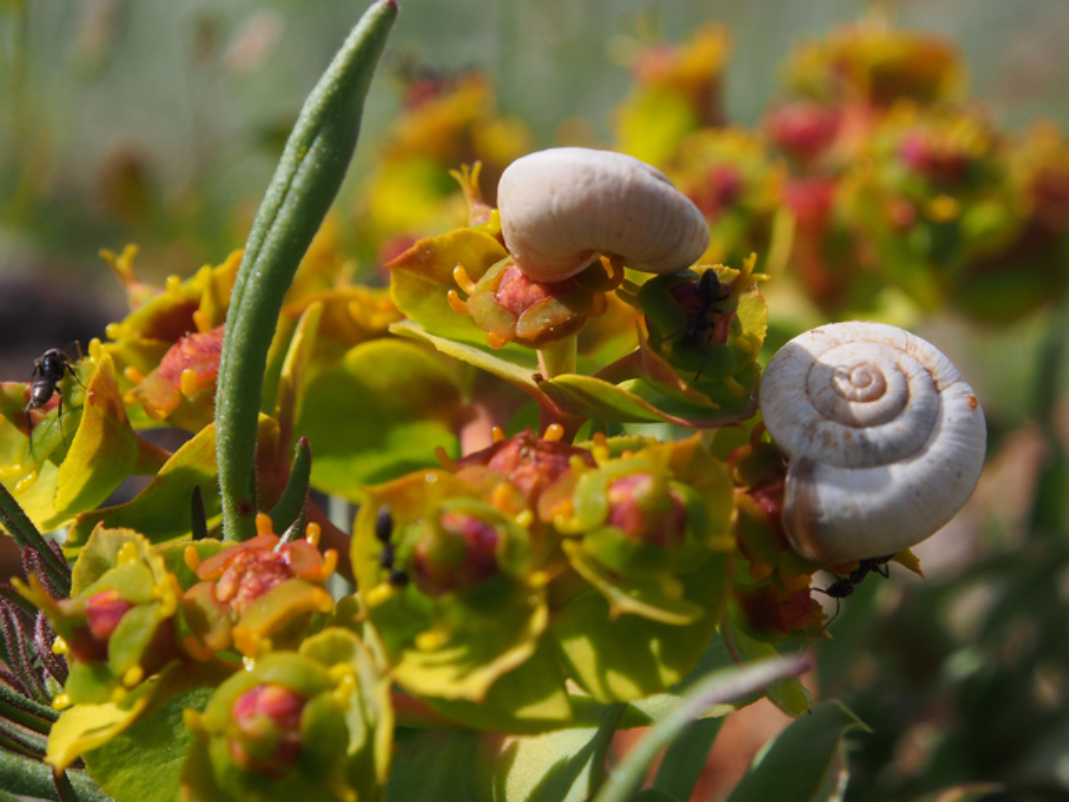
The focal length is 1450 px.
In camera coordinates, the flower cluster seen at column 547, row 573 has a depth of 0.072 meters.
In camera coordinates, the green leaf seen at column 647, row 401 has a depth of 0.079 meters.
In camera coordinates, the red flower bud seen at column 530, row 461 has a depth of 0.072 meters.
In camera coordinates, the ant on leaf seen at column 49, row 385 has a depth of 0.084 meters.
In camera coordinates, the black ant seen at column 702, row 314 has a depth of 0.075 meters.
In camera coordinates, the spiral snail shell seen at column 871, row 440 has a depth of 0.072 meters.
